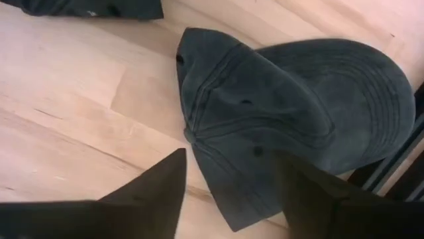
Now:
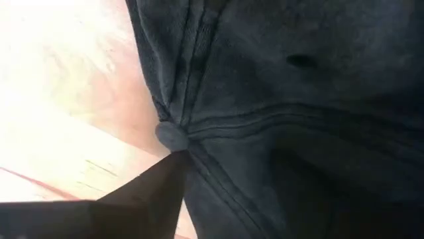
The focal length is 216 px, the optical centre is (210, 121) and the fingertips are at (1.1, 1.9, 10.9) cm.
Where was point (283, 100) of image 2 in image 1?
[243, 117]
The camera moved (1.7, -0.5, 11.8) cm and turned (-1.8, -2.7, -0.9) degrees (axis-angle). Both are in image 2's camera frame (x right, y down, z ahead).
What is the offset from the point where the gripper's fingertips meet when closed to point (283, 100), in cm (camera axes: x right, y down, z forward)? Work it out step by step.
Match in image 1: (243, 117)
Lens distortion: small, but there's too little parallax to triangulate reliably
Estimated depth ≈ 9.6 cm
Right of the camera = (x - centre x) * depth / focal length = (283 - 210) * 9.6 / 216 = 3.2 cm
Down from the camera = (y - centre y) * depth / focal length = (100 - 121) * 9.6 / 216 = -0.9 cm
From the fingertips = (right, down, depth) - fingertips = (3.2, -0.9, 9.6) - (1.1, 1.9, 10.9) = (2.1, -2.8, -1.3) cm
Between the fingers? no
